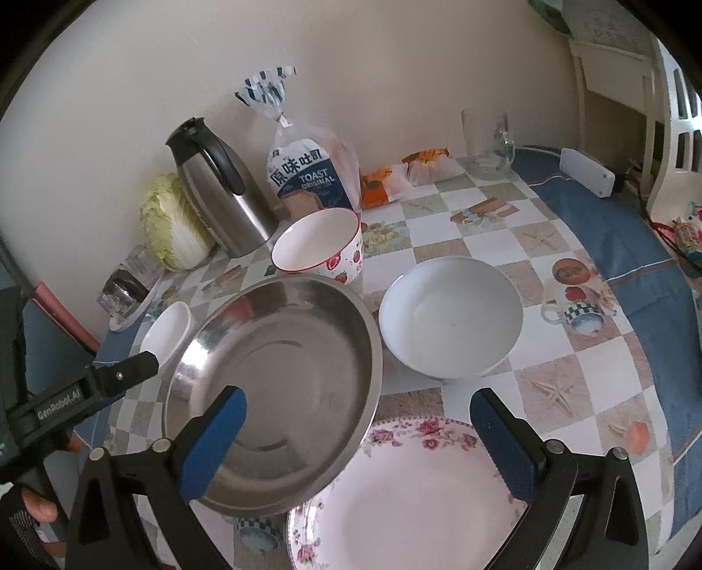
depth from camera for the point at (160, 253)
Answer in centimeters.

43.6 centimeters

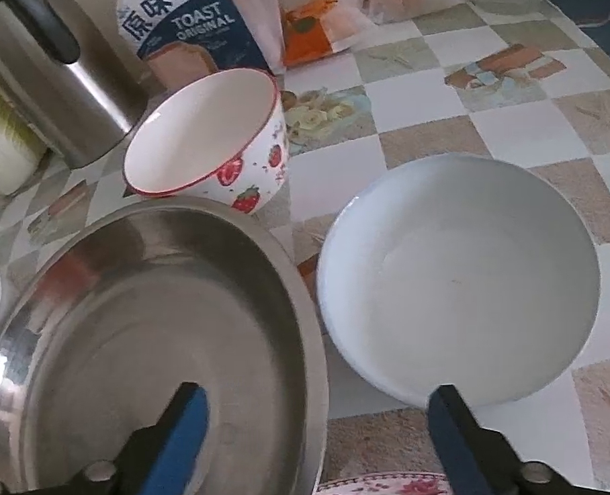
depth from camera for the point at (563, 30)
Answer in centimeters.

28.6 centimeters

